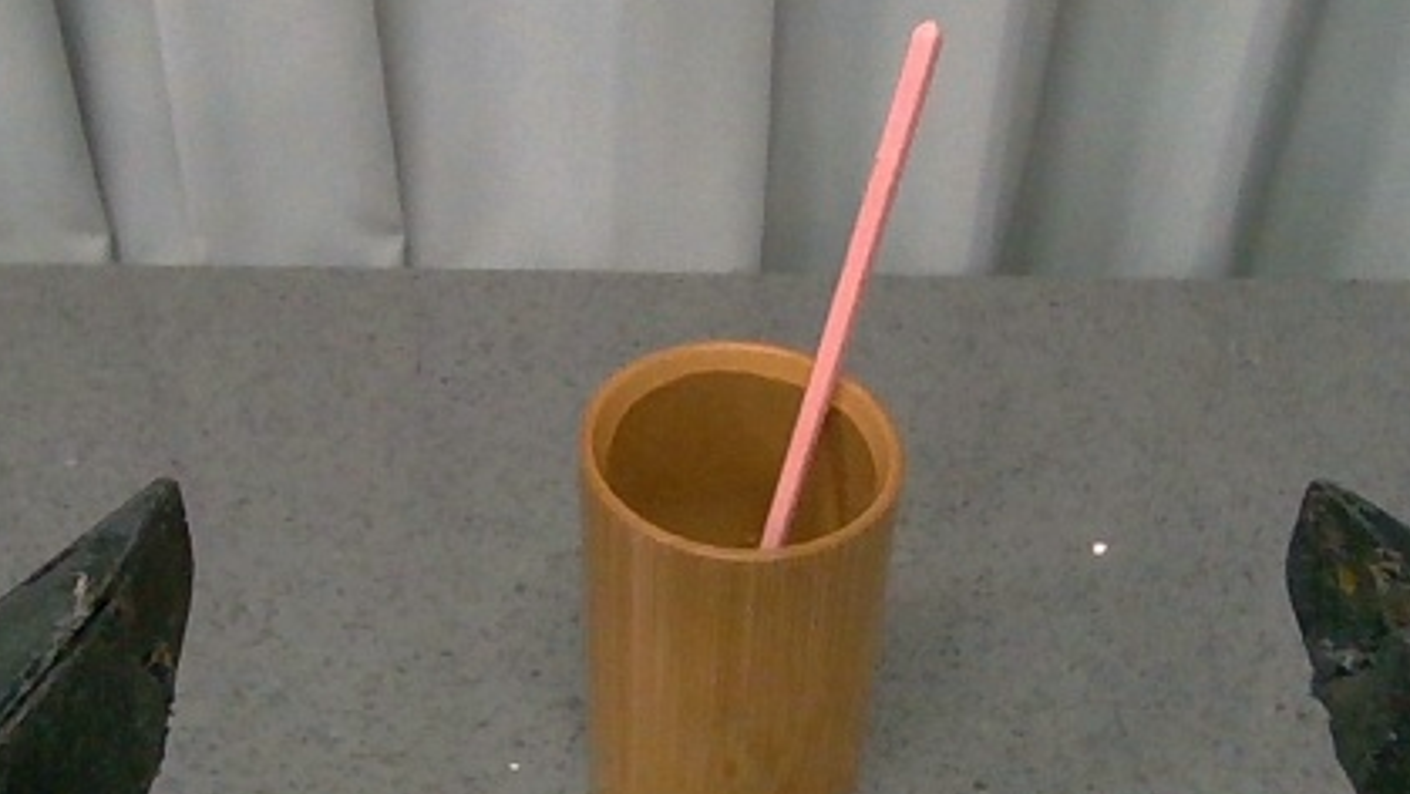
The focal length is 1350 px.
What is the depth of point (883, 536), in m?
0.325
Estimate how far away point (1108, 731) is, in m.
0.416
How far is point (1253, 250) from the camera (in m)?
0.695
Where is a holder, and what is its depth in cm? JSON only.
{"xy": [745, 651], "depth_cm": 32.3}
